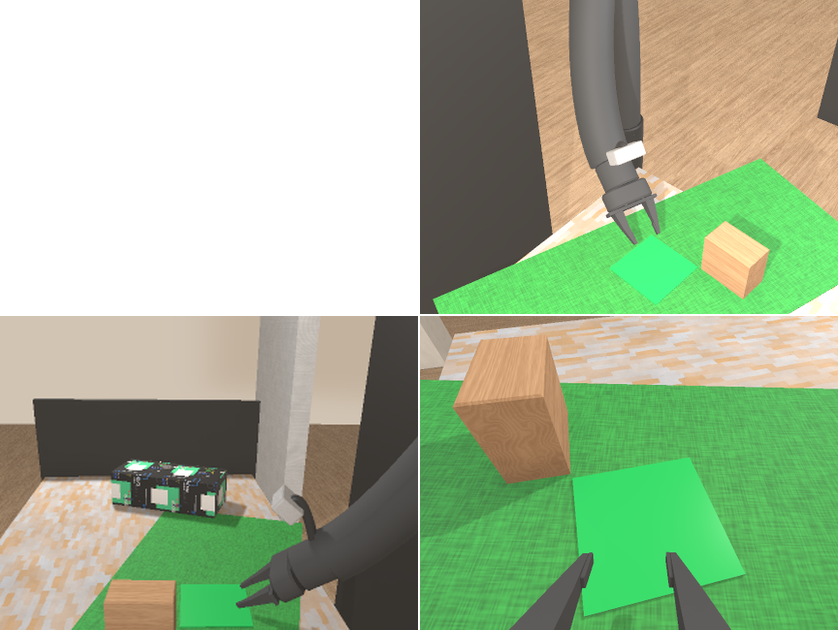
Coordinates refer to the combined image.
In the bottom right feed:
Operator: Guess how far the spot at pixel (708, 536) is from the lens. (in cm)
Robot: Maybe 17.6 cm.
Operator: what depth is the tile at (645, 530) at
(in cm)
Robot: Roughly 18.1 cm.
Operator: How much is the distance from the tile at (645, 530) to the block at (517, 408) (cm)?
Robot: 11.9 cm
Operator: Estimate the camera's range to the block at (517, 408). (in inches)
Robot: Close to 6.3 in.
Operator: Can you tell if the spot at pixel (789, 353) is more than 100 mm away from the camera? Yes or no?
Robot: Yes.
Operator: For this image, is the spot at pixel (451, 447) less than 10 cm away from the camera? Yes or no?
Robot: No.
